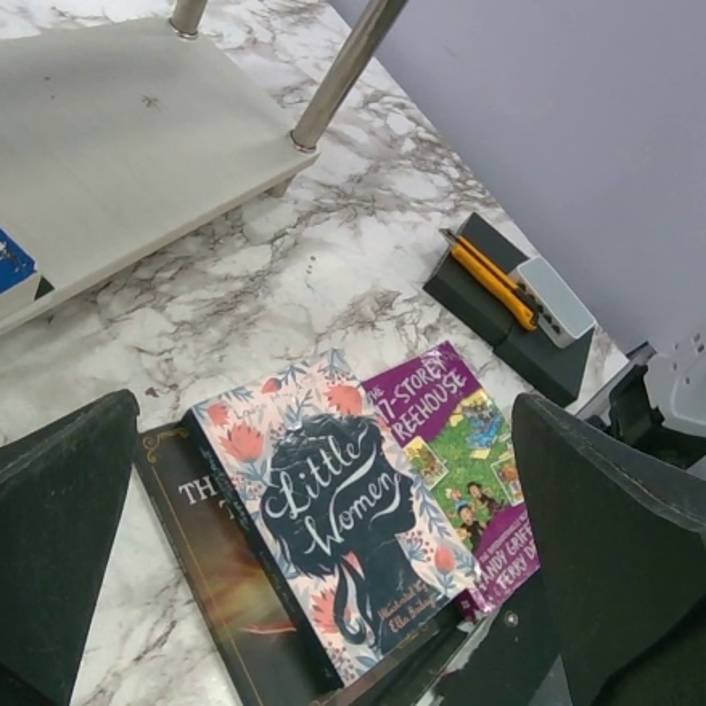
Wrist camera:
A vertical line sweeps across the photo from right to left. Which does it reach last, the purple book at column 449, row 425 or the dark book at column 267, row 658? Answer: The dark book.
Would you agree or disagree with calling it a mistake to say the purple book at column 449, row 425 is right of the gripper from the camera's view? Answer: Disagree.
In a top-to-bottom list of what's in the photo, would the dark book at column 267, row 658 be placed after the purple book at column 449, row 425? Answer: Yes.
